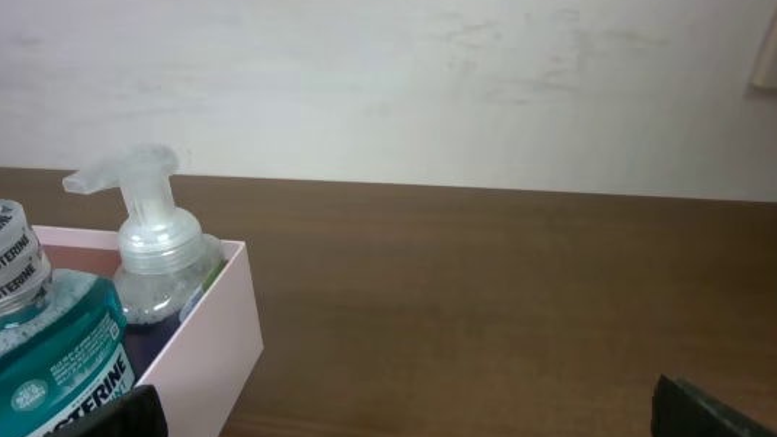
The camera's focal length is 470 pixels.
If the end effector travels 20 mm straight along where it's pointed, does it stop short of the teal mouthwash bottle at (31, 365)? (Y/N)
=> Y
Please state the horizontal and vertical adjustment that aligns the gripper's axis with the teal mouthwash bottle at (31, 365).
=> 5.1 in left and 1.6 in down
